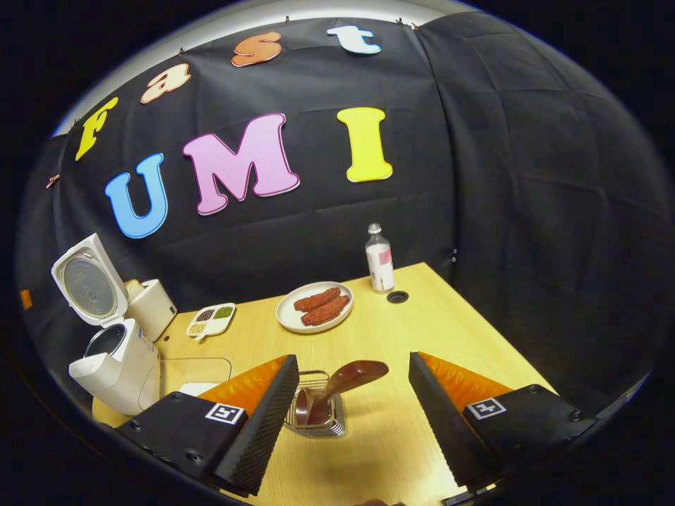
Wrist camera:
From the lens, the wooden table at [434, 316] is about 43 centimeters away.
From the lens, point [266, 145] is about 62 centimeters away.
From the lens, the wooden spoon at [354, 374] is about 15 centimeters away.
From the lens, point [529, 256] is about 53 centimeters away.
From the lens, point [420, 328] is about 41 centimeters away.
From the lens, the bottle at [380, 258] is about 53 centimeters away.
